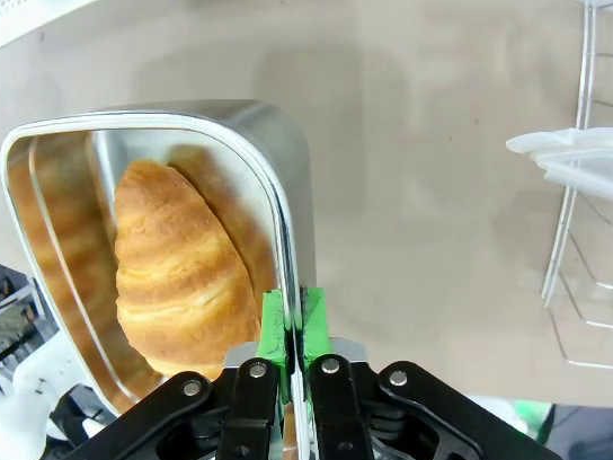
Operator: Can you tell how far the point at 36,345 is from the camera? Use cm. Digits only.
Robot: 255.4
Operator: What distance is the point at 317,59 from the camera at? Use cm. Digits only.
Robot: 33.5
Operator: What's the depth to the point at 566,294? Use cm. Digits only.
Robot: 33.7
